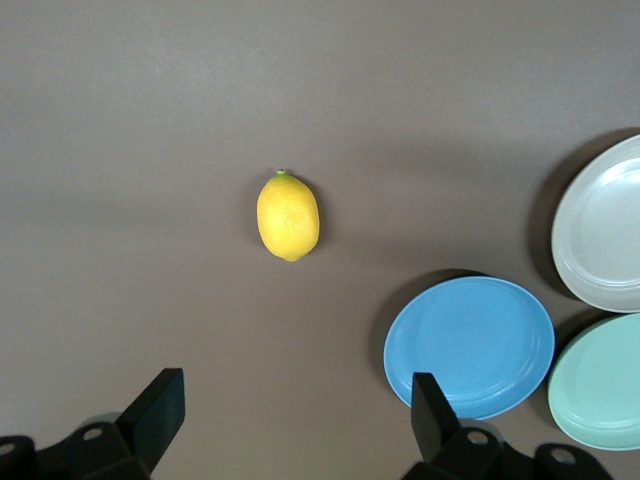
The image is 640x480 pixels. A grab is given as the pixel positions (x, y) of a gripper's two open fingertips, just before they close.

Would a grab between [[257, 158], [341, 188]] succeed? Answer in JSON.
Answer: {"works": false, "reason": "slips"}

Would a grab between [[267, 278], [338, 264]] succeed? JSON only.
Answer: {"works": false, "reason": "misses"}

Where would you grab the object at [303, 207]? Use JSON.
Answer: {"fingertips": [[250, 221], [327, 208]]}

